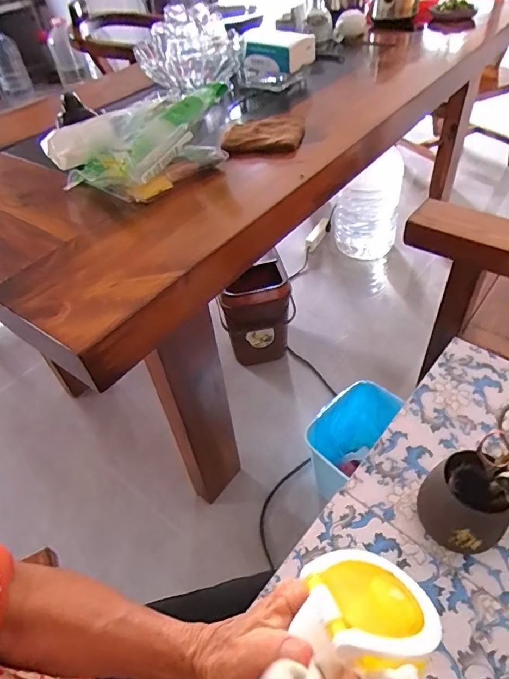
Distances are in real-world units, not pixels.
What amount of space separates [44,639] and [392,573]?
0.799 ft

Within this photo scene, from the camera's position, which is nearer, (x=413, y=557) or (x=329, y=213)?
(x=413, y=557)

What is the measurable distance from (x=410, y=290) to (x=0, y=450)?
1555mm

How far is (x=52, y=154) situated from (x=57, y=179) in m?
0.073

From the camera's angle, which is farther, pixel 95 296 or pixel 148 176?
pixel 148 176

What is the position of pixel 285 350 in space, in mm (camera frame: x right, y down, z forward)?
(92, 33, 1305)

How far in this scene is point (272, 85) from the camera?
98.8 centimetres

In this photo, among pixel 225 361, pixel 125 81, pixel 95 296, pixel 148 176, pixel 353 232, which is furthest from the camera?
pixel 353 232

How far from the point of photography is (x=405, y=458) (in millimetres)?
507

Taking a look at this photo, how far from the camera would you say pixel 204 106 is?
26.43 inches

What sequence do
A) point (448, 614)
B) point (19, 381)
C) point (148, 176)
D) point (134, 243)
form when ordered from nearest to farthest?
1. point (448, 614)
2. point (134, 243)
3. point (148, 176)
4. point (19, 381)

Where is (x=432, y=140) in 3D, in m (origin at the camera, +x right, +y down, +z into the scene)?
(0.850, -0.952, 2.097)

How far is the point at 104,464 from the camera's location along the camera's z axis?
1.163 metres

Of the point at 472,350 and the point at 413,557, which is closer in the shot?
the point at 413,557

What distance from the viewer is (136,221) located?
617 mm

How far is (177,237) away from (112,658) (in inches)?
17.47

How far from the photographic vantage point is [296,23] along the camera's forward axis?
1.154 meters

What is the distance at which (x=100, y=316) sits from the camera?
1.539 feet

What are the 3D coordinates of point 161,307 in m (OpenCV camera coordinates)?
(-0.104, -0.036, 0.491)

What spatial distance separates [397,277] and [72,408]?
1.310 m

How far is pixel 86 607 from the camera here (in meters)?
0.312

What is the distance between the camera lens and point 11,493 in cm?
110.6

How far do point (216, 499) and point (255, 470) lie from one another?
128 millimetres
